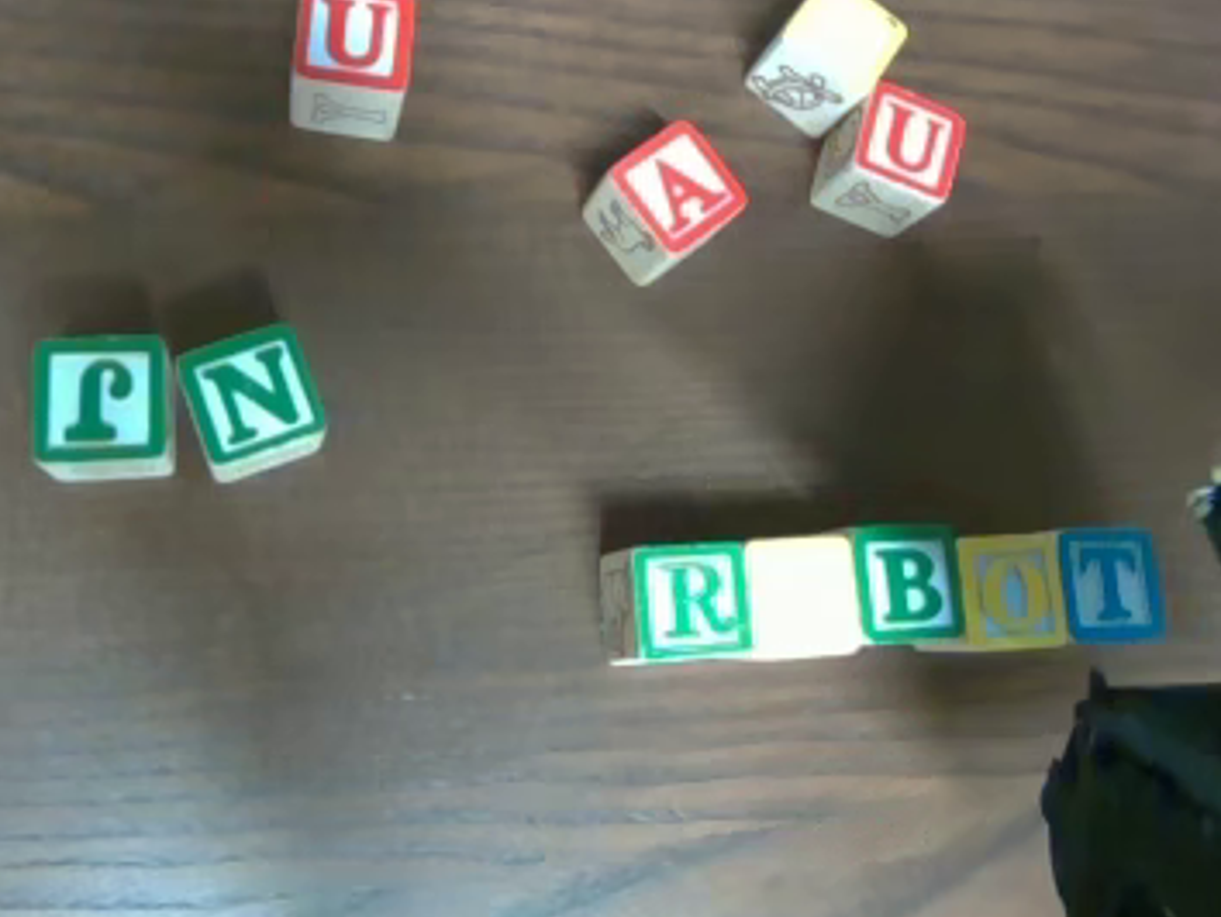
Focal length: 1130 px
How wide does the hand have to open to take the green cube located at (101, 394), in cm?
A gripper closing on the green cube located at (101, 394) needs an opening of about 3.2 cm.
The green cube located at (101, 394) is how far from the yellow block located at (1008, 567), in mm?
Measured in 3D, the distance from the yellow block located at (1008, 567) to the green cube located at (101, 394) is 235 mm.
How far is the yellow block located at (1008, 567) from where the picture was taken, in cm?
The camera is separated from the yellow block located at (1008, 567) by 29.5 cm.
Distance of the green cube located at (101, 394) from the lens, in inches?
The distance from the camera to the green cube located at (101, 394) is 10.3 in.
